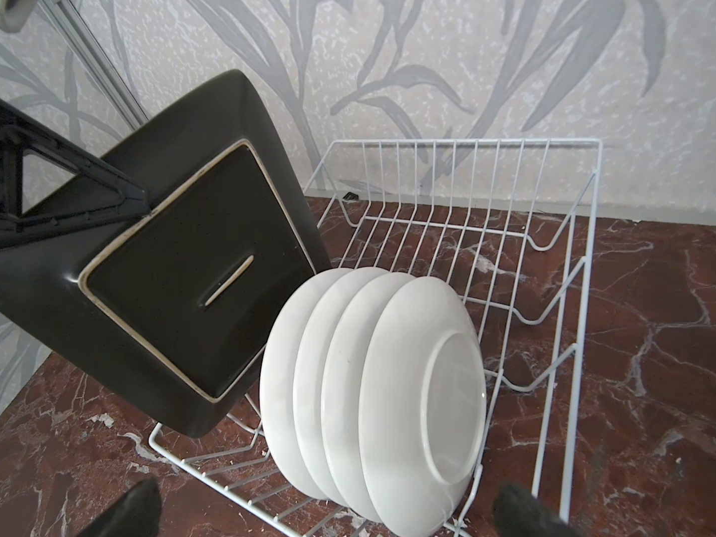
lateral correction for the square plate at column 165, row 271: 10.0 centimetres to the left.
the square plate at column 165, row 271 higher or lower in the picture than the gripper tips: Higher.
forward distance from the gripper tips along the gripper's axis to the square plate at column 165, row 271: 14.7 centimetres.
